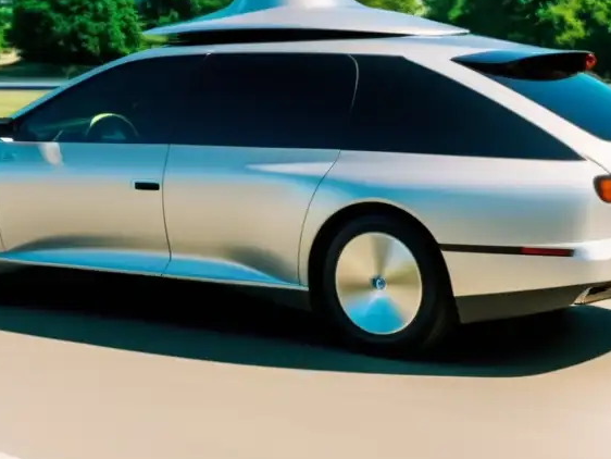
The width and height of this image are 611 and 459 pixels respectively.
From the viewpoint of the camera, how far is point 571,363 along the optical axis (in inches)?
245

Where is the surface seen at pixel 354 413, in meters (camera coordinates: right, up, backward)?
(0.21, -0.77, -5.38)

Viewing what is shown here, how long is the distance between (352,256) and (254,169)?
739mm

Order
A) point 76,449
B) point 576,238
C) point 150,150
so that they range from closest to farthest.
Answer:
point 76,449 → point 576,238 → point 150,150

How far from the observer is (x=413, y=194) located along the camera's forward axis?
608 centimetres

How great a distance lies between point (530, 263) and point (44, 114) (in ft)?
10.4

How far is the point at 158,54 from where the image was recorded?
7.24 metres

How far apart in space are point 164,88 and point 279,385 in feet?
6.80

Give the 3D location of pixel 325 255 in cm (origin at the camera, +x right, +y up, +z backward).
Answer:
(10, -13, -643)

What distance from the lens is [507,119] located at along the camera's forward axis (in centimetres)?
602

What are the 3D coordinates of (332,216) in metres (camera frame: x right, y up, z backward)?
(0.13, 0.06, -6.36)

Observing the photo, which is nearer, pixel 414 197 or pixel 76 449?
pixel 76 449

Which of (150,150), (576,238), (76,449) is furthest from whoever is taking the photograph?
(150,150)

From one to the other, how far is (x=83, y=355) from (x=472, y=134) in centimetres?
226

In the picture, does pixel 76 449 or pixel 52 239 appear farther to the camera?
pixel 52 239

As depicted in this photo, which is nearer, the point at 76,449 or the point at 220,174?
the point at 76,449

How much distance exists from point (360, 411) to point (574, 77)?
2.23 m

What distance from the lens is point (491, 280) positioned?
5.96 metres

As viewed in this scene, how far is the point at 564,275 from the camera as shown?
19.2 ft

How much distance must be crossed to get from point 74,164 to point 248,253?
4.28ft

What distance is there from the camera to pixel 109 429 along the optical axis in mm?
5146

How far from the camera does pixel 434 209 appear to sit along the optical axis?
6.03 meters

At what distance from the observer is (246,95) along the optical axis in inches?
270
